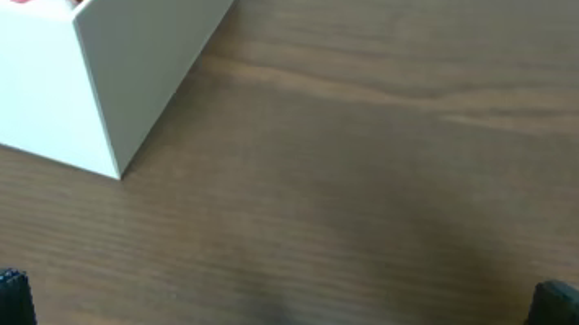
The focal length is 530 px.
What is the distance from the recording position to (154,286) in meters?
0.240

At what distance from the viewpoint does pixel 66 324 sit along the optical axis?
227 mm

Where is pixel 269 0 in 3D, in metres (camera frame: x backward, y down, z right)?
(-0.383, -0.120, -0.014)

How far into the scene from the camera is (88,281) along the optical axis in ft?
0.785

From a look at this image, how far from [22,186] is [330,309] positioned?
0.544 feet

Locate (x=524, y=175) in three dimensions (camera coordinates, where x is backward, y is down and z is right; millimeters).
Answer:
(-295, 7, 129)

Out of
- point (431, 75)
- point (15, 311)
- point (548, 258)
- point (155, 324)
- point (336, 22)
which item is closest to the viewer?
point (15, 311)

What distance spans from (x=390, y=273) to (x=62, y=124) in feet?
0.556

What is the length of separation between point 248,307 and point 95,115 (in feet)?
0.359

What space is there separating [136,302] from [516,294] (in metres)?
0.172

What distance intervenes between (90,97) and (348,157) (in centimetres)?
14.0

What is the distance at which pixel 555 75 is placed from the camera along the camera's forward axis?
35.0cm

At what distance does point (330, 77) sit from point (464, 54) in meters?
0.098

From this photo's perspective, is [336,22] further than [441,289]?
Yes

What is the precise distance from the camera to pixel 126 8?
0.228m

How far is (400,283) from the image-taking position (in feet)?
0.818

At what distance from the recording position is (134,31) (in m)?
0.243

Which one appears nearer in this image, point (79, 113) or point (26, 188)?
point (79, 113)

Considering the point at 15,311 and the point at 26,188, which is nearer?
the point at 15,311

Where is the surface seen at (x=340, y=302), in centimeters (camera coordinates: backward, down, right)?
(-24.2, 6.2, 2.2)

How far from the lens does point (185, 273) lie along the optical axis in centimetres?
24.5

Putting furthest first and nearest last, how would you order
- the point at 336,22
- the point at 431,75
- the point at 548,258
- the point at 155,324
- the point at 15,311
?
1. the point at 336,22
2. the point at 431,75
3. the point at 548,258
4. the point at 155,324
5. the point at 15,311

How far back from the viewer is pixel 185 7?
0.294 m
